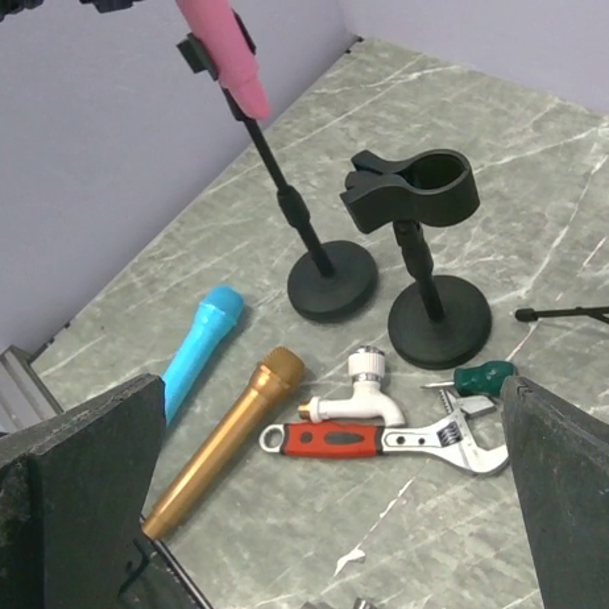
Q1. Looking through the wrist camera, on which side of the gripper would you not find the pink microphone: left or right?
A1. right

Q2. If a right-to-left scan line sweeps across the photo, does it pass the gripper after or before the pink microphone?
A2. before

